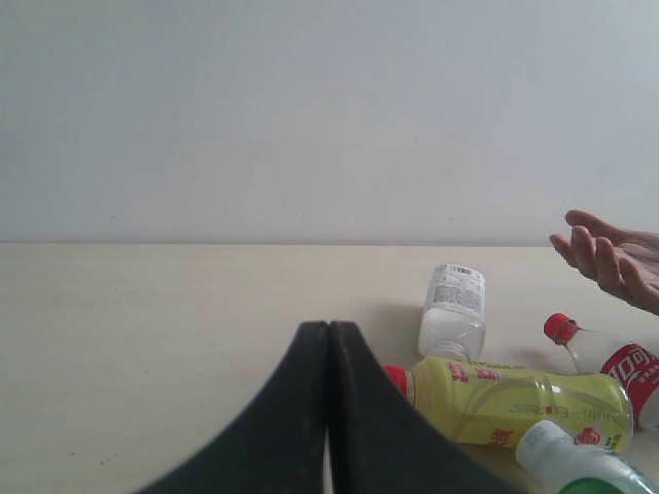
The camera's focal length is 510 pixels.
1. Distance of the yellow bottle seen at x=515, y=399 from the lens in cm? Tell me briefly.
Somewhere near 38.7 cm.
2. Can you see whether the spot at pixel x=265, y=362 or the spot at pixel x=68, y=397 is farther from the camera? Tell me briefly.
The spot at pixel x=265, y=362 is the farther one.
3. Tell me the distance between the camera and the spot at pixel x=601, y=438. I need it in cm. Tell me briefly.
Roughly 39.0 cm from the viewpoint.
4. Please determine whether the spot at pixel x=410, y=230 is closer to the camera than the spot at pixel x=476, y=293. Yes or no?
no
